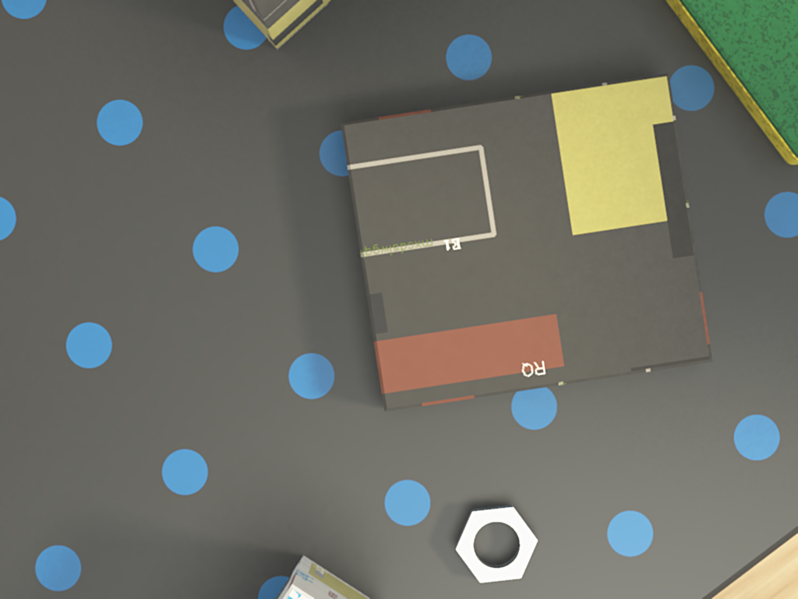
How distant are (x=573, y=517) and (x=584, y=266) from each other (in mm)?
74

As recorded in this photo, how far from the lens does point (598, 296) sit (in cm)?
73.5

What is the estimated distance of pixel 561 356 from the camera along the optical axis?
735 millimetres

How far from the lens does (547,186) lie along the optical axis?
0.735 metres

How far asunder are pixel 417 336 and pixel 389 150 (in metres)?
0.050

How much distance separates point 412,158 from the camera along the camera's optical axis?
2.413 ft

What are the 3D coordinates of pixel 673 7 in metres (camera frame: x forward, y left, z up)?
(0.756, -0.075, 0.080)

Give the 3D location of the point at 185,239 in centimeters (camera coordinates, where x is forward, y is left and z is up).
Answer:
(76.2, 5.9, 1.7)

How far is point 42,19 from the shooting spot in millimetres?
762

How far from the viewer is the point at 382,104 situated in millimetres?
762

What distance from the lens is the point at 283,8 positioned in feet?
2.276

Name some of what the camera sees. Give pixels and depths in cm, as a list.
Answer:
- nut (505,568): 75.2 cm

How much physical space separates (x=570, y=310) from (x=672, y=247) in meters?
0.032

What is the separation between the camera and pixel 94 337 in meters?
0.762

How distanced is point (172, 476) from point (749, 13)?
201 millimetres
